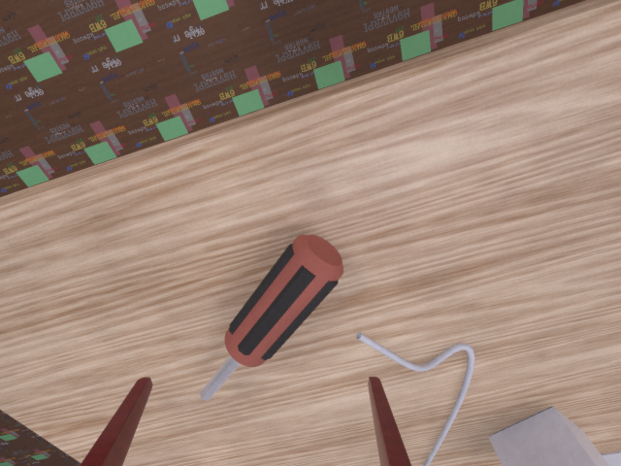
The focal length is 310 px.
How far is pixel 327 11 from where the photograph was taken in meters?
0.651

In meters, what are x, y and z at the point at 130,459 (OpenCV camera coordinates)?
(-0.127, 0.160, 0.218)

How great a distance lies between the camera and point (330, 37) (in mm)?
675

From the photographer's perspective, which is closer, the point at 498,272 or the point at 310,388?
the point at 498,272

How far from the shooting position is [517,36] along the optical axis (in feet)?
0.318

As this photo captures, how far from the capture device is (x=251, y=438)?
0.689ft

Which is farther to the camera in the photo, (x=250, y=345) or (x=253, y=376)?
(x=253, y=376)

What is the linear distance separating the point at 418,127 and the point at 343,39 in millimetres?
690

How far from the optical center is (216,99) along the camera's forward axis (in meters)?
0.729

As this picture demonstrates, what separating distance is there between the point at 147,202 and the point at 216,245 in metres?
0.031

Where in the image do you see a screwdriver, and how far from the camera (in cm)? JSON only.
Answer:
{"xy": [278, 305], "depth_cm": 11.7}

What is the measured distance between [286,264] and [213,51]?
28.61 inches

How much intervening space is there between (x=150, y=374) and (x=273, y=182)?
0.134m

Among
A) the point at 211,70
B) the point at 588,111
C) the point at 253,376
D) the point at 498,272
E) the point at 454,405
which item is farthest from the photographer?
the point at 211,70

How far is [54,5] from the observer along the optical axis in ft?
2.056

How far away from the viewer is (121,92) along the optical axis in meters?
0.713

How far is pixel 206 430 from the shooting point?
20.3 centimetres

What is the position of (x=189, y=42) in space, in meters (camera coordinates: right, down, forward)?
(-0.261, -0.413, 0.669)
